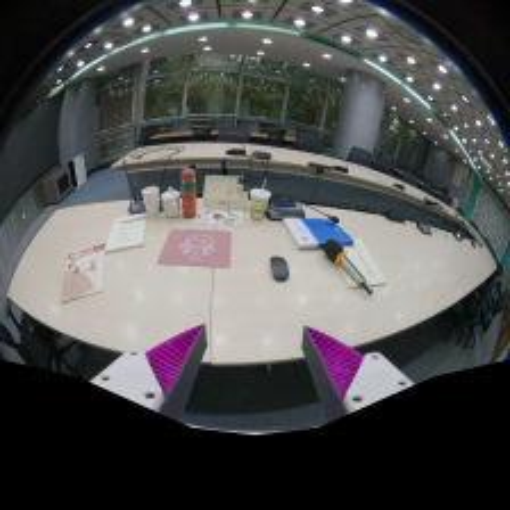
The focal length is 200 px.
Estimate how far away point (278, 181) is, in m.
2.643
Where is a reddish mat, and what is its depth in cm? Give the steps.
Position in the image: (194, 247)
Edges: (162, 249), (231, 249)
Size in the image = 231 - 162 = 69 px
Real size ≈ 25.9 cm
Distance from the camera = focal length * real size / size in the image = 200 * 25.9 / 69 = 75.1 cm
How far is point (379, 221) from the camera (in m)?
1.129
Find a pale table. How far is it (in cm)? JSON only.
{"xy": [228, 308], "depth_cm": 54.0}
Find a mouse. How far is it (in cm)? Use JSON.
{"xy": [281, 269], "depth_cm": 65.2}
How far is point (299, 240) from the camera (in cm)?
78.6
